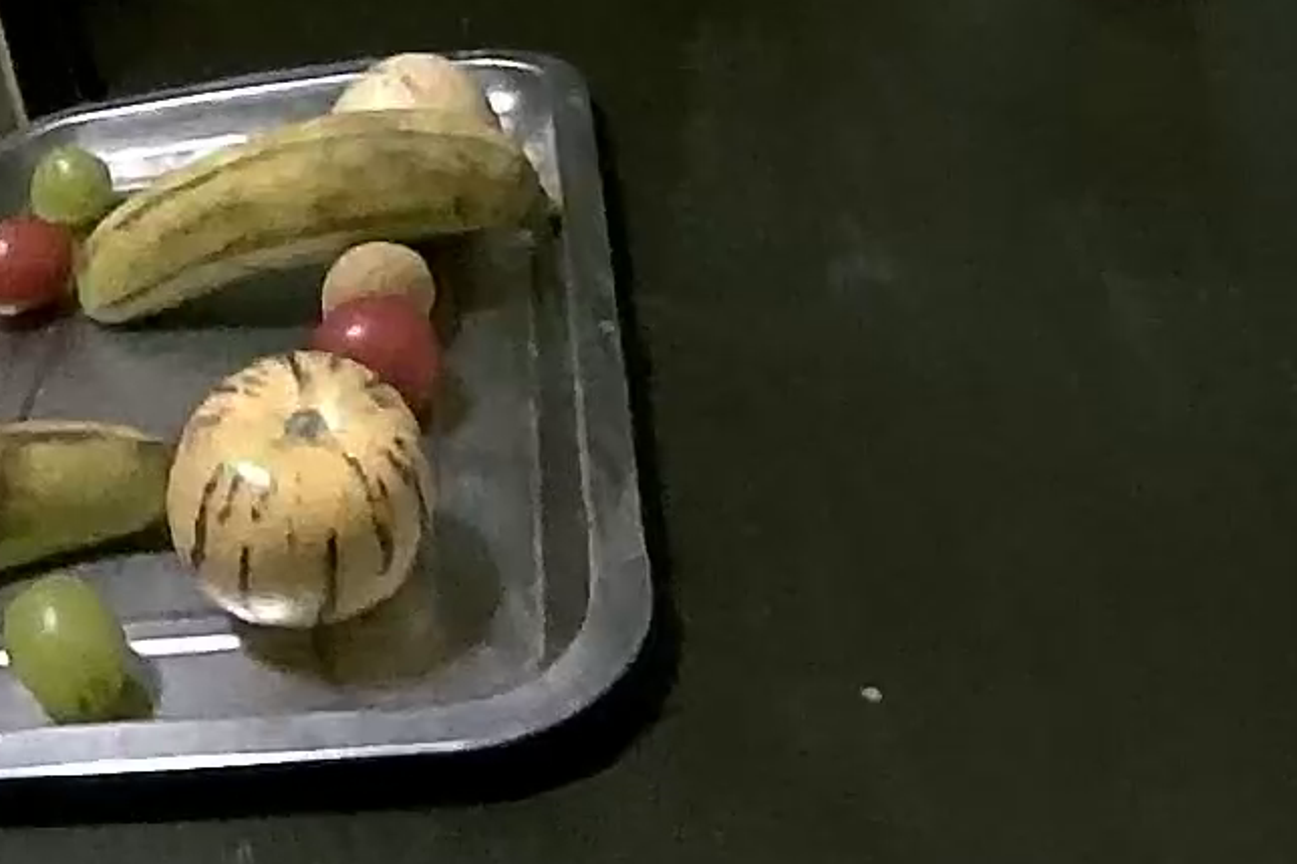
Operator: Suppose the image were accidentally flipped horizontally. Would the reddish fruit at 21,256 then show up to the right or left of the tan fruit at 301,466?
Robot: Right
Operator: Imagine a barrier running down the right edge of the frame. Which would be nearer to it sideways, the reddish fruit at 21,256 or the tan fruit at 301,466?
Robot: The tan fruit
